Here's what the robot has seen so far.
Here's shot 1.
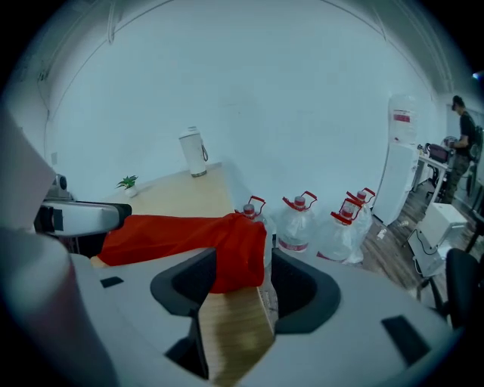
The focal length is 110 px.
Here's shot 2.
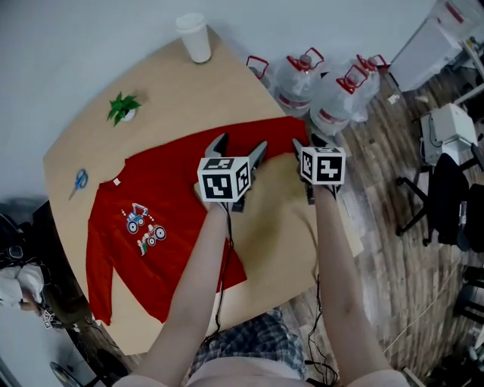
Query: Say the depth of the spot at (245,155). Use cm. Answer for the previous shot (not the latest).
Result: 64.1 cm.
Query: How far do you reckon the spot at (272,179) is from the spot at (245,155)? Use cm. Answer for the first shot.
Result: 23.0 cm.
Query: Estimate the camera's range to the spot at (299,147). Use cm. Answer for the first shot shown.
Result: 62.9 cm.
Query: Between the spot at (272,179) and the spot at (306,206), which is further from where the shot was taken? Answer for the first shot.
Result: The spot at (272,179).
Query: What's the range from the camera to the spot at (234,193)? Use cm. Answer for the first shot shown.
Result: 73.2 cm.
